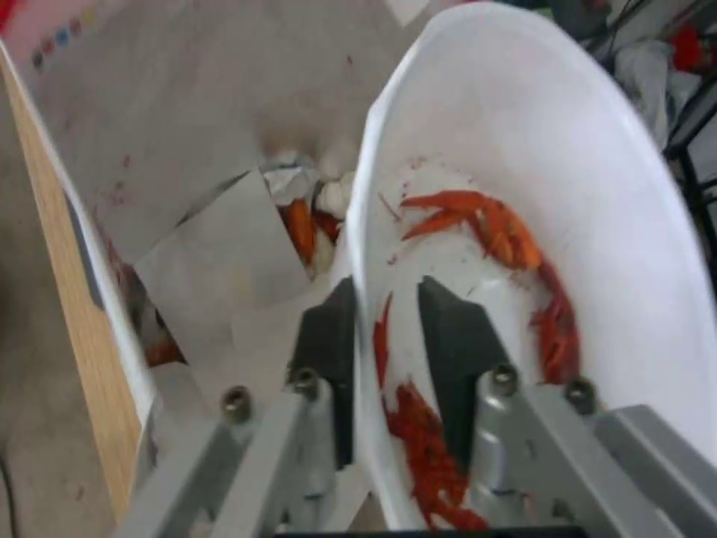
Depth of pixel (74, 316) from the viewer? No need to be exact. approx. 35 centimeters
How much farther from the viewer is pixel (675, 113) than pixel (6, 133)? No need to be exact. approx. 61 centimeters
Along the viewing direction, how far away is pixel (110, 409)? No need to be exact. approx. 35 centimeters
How far into the scene is pixel (299, 255), counting from the camera? No need to be exact. approx. 40 centimeters
whether pixel (11, 375) is farther from the viewer than pixel (243, 325) yes
Give the 3D distance separating pixel (675, 113) and pixel (110, 409). No need to be exact. approx. 221 centimeters
